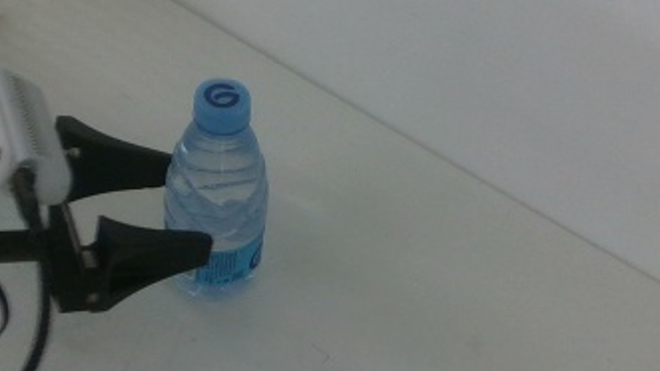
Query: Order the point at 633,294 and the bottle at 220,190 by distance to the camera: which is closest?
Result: The nearer one is the bottle at 220,190.
